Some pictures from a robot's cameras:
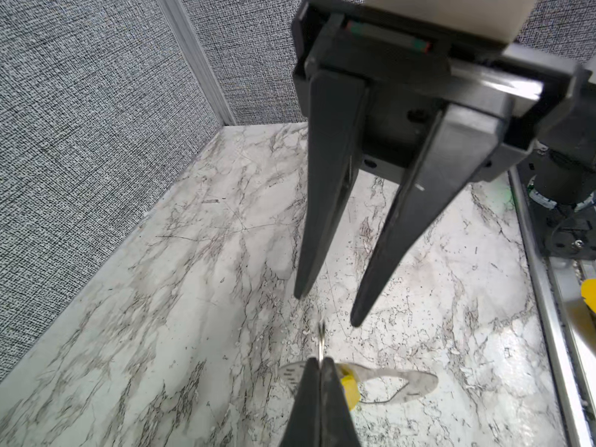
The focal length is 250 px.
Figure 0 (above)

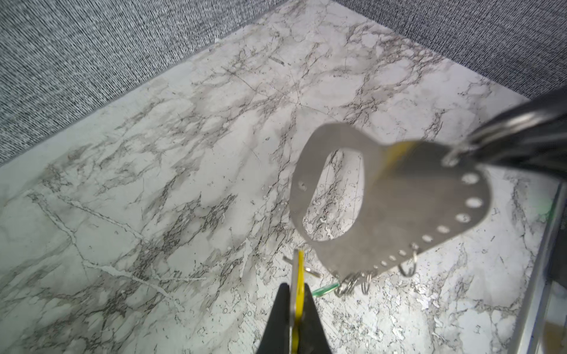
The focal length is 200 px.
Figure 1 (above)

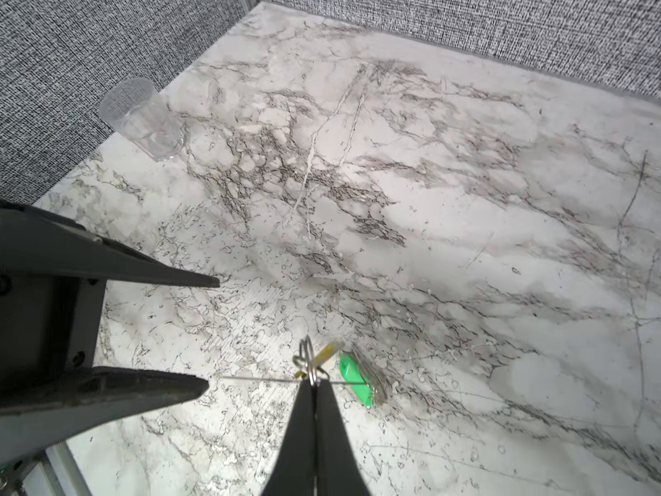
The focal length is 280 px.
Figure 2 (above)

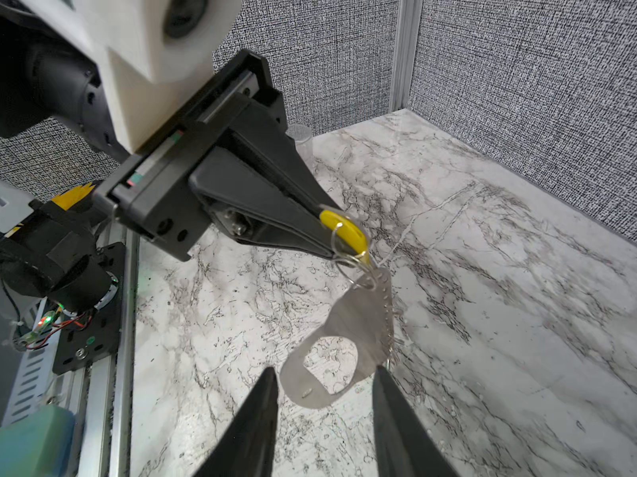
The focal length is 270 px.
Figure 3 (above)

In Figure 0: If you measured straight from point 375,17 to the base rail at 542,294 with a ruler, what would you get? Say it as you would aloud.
three hundred forty-six millimetres
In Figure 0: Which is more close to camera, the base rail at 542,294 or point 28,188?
the base rail at 542,294
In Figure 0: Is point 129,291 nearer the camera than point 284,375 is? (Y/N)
N
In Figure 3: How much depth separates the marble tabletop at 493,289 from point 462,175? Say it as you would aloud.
one hundred sixty-three millimetres
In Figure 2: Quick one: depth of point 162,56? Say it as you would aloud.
five hundred sixty-one millimetres
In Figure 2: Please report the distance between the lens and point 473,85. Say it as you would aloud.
four hundred seven millimetres
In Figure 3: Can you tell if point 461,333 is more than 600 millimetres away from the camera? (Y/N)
N
